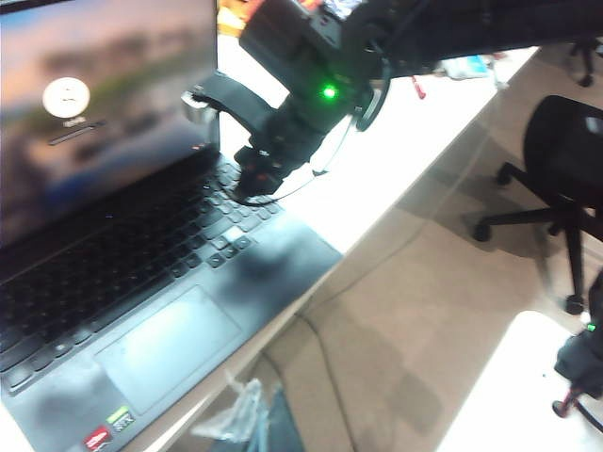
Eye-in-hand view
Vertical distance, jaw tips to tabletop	34 centimetres.
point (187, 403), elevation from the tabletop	0 centimetres.
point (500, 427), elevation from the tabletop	0 centimetres.
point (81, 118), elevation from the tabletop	14 centimetres.
